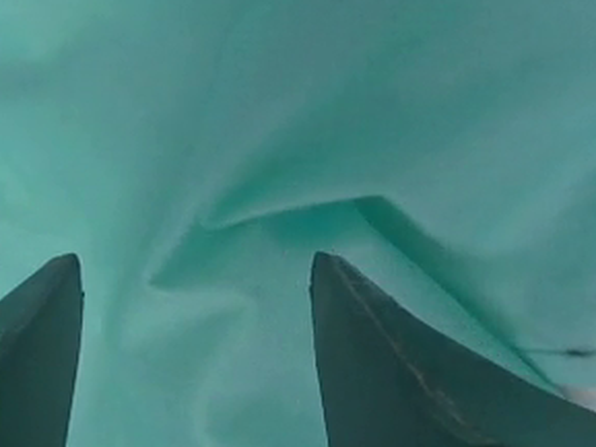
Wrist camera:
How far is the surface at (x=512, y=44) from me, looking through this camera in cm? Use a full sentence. The distance from the camera to the surface at (x=512, y=44) is 20.8 cm.
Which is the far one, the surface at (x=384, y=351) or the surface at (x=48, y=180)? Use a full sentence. Given the surface at (x=384, y=351) and the surface at (x=48, y=180), the farther one from the lens is the surface at (x=48, y=180).
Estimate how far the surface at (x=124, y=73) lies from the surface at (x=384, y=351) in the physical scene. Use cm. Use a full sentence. The Euclidean distance from the surface at (x=384, y=351) to the surface at (x=124, y=73) measures 16.2 cm.
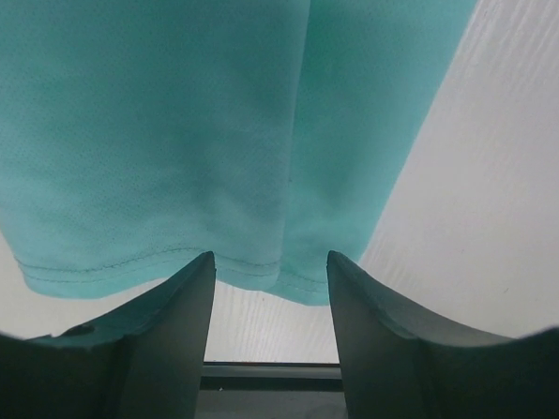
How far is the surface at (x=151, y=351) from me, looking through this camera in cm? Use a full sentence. The distance from the camera to the surface at (x=151, y=351) is 7.1 cm.
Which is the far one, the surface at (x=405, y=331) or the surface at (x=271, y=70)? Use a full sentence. Given the surface at (x=405, y=331) and the surface at (x=271, y=70), the farther one from the lens is the surface at (x=271, y=70).
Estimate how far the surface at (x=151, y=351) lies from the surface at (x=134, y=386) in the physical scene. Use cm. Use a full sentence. The Euclidean distance from the surface at (x=134, y=386) to the surface at (x=151, y=351) measures 0.9 cm.
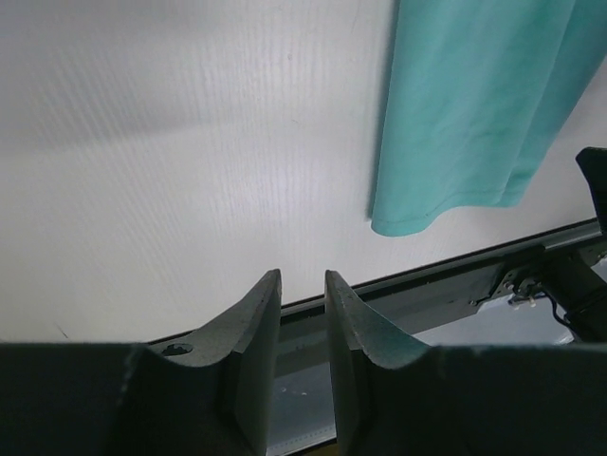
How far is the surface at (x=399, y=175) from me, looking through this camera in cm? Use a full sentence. The distance from the camera to the surface at (x=399, y=175) is 27.9 cm.
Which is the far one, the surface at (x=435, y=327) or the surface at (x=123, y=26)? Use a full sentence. Given the surface at (x=435, y=327) and the surface at (x=123, y=26), the farther one from the lens is the surface at (x=435, y=327).
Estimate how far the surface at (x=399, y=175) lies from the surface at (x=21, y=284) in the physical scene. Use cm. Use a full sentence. The Euclidean distance from the surface at (x=21, y=284) to the surface at (x=399, y=175) measures 28.5 cm.
